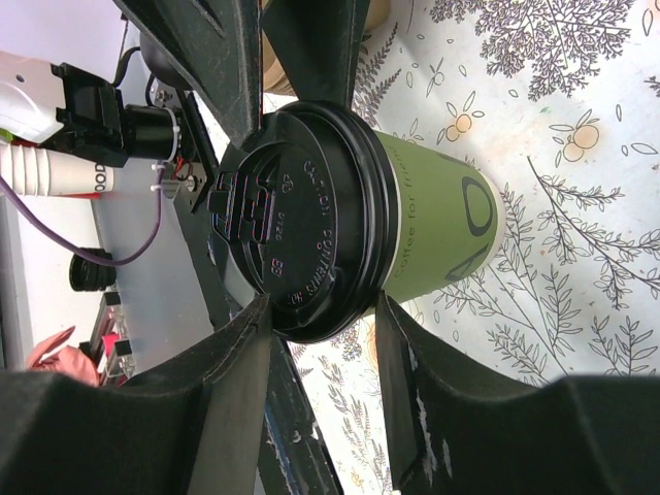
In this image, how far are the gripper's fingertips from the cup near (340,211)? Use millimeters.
43 mm

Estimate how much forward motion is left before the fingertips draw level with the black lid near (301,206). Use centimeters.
1.5 cm

